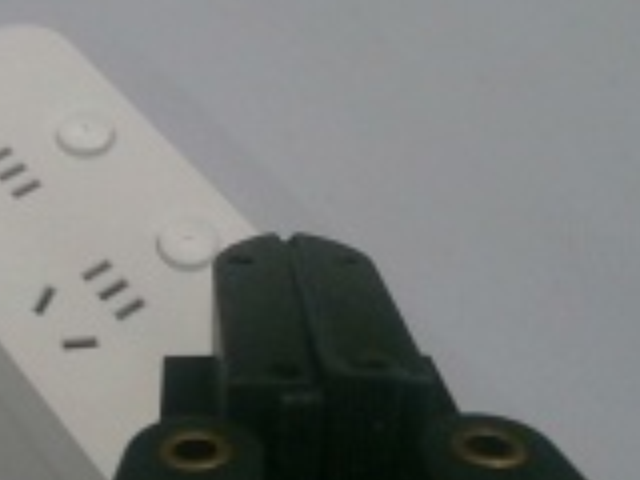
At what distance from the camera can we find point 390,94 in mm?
300

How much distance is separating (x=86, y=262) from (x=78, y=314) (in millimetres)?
14

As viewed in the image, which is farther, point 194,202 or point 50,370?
point 194,202

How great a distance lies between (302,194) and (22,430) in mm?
109

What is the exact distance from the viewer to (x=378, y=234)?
265mm

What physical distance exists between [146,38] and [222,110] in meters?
0.039

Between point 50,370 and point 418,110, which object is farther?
point 418,110

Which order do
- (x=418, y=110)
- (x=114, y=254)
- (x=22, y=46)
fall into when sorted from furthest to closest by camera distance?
(x=418, y=110) → (x=22, y=46) → (x=114, y=254)

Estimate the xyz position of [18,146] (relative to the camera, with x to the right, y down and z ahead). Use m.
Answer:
(-0.077, -0.024, 0.212)

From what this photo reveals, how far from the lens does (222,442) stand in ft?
0.233

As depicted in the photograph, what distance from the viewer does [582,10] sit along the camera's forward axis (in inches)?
13.79

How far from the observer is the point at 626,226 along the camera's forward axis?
291mm

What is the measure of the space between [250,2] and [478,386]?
15.6cm

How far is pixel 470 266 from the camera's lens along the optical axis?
0.875 ft

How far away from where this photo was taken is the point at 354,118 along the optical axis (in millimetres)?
290

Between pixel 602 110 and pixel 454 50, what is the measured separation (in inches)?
2.15

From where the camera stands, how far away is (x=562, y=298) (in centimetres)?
26.8

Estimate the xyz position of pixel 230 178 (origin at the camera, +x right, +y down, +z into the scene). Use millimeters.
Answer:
(-28, -19, 263)

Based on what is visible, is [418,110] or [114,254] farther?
[418,110]

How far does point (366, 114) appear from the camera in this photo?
0.292m

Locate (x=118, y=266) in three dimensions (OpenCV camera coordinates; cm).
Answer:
(-4.8, 0.6, 20.0)

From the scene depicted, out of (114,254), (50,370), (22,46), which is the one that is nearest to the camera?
(50,370)

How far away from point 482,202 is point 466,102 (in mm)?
43
